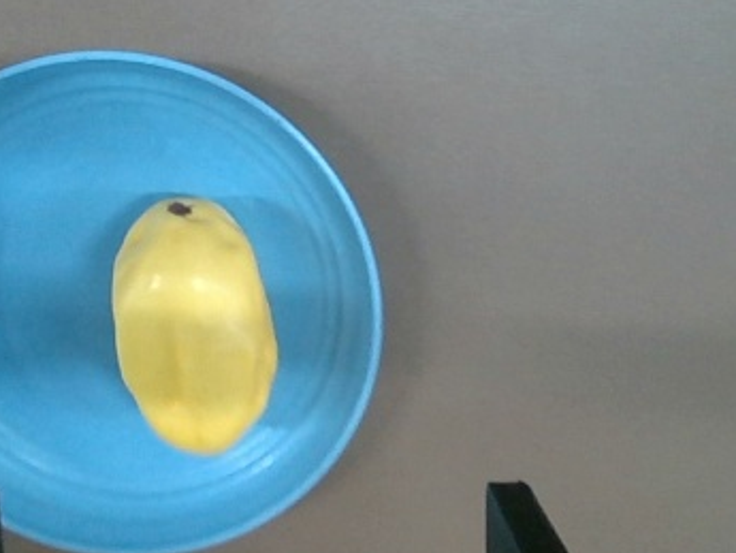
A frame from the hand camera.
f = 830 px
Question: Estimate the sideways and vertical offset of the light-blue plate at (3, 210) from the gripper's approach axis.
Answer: left: 10.0 cm, up: 4.0 cm

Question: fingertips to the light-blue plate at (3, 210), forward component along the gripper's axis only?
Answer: 15.4 cm

